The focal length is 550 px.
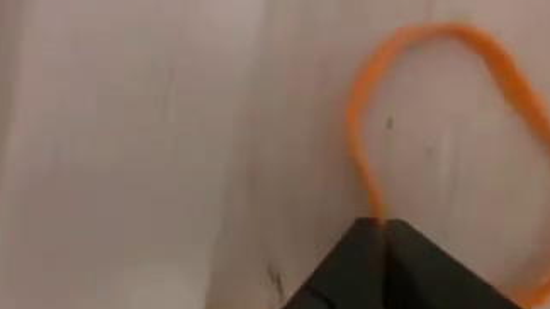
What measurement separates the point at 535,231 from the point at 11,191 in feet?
0.335

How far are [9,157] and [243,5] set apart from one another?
0.051 meters

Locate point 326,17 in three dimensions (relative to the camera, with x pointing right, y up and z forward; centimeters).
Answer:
(1.0, 2.6, 10.4)

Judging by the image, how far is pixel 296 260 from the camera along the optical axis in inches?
4.26

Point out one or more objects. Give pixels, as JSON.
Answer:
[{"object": "orange rubber band", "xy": [479, 160]}]

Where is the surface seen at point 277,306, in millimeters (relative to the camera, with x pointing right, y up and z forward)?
(1, -30, 109)

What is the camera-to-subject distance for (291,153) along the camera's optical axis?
4.18 inches

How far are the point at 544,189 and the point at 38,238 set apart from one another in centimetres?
9.9

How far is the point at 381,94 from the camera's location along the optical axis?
105mm

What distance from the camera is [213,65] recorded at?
0.343 feet

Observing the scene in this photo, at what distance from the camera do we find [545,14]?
0.344ft

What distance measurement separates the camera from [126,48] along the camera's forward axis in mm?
104

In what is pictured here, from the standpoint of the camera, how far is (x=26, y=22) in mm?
103

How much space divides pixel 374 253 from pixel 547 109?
51 millimetres

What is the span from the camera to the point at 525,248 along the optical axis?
0.358 feet
